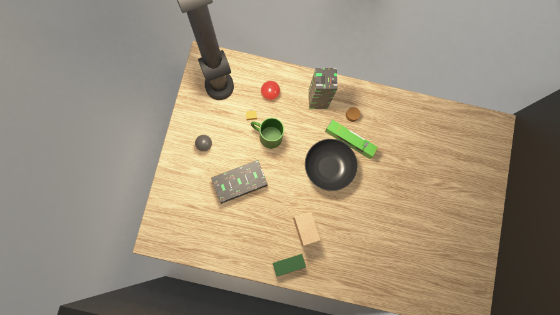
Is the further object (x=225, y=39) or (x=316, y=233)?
(x=225, y=39)

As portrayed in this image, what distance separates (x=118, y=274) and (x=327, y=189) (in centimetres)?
123.1

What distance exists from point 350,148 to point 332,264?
38.3 cm

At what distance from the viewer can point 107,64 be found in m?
2.395

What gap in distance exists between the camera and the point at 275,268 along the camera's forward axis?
147.5cm

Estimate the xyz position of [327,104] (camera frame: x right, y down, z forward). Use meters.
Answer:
(0.159, -0.178, 1.566)

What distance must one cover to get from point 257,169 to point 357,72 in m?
1.148

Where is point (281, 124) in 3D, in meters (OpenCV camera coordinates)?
(0.005, -0.107, 1.489)

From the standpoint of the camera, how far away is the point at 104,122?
2.335 metres

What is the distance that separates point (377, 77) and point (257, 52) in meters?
0.645

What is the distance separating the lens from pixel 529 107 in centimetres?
156.3

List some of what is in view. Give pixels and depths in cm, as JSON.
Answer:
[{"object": "block", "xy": [289, 265], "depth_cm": 147.8}, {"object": "cap", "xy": [352, 114], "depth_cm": 158.9}, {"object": "box", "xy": [351, 139], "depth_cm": 155.0}]

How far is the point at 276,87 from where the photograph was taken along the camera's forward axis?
1563 mm

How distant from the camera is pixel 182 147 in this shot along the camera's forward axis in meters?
1.567

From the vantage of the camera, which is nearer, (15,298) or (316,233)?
(316,233)

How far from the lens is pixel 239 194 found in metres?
1.506

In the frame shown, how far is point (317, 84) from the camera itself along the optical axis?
4.625 feet

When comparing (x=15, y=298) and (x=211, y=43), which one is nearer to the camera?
(x=211, y=43)
